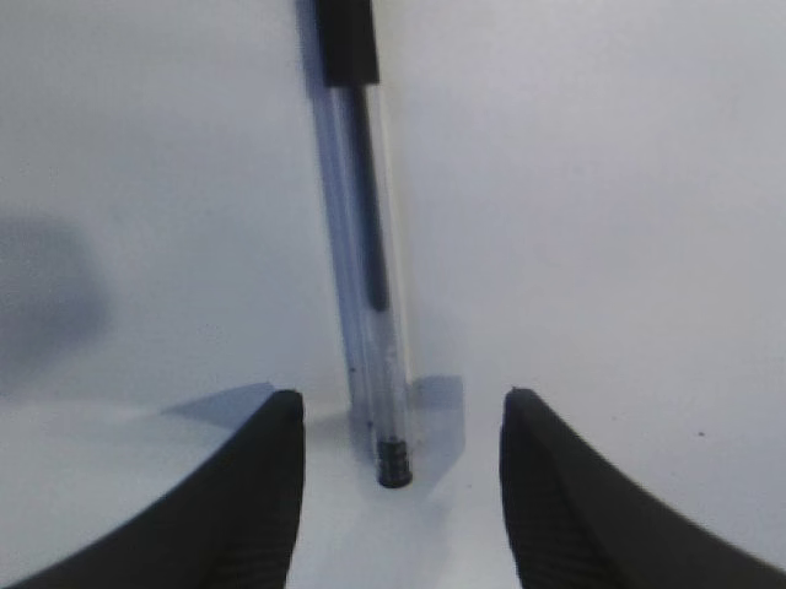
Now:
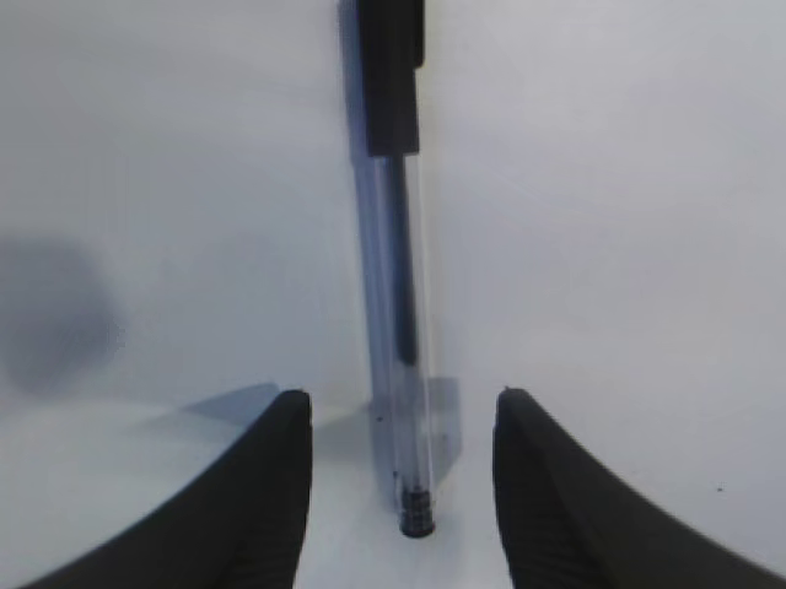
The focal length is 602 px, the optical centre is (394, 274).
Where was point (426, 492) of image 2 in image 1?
[402, 442]
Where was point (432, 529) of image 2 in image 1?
[410, 479]
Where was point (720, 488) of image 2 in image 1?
[701, 434]
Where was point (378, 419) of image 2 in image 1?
[351, 370]
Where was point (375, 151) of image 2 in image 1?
[332, 80]
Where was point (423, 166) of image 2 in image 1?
[385, 101]
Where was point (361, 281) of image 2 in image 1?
[326, 226]
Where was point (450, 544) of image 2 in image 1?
[428, 493]
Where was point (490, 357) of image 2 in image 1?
[464, 303]
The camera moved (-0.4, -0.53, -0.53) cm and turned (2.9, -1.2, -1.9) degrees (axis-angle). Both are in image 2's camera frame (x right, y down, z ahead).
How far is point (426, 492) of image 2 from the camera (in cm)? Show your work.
Same point in image 1: (402, 442)
Lens distortion: small
With the camera's turn undone = (402, 442) rotated by (-2.9, 1.2, 1.9) degrees = (409, 476)
Shift in x = 409 - 426 = -17 px
Pixels from centre = 409 - 394 = 15 px
Depth = (focal length * move right - pixels from centre * move ahead) / shift = (602 * (-0.4) - 15 * (-0.53)) / (-17) = (-240.8 - (-7.95)) / (-17) = -232.85 / (-17) = 13.7 cm
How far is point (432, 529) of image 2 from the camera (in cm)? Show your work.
Same point in image 1: (410, 479)
Lens distortion: small
With the camera's turn undone = (410, 479) rotated by (-2.9, 1.2, 1.9) degrees = (416, 514)
Shift in x = 416 - 432 = -16 px
Pixels from centre = 416 - 394 = 22 px
Depth = (focal length * move right - pixels from centre * move ahead) / shift = (602 * (-0.4) - 22 * (-0.53)) / (-16) = (-240.8 - (-11.66)) / (-16) = -229.14 / (-16) = 14.3 cm
